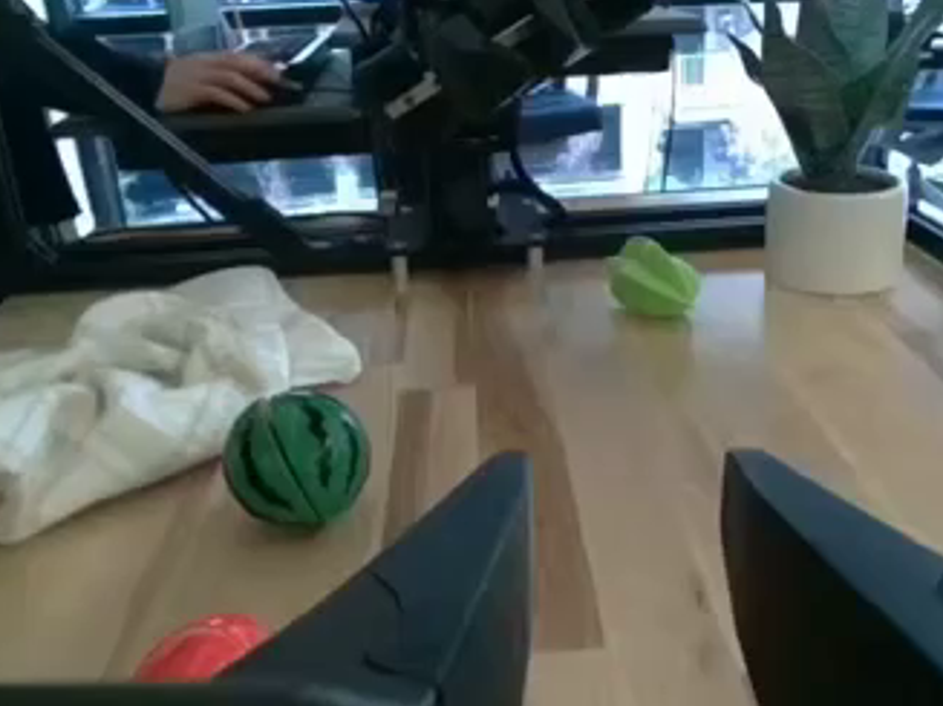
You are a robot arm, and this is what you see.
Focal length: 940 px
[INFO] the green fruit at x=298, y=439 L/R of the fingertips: left
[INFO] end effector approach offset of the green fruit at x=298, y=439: 26 centimetres
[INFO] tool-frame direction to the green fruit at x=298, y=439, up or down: down
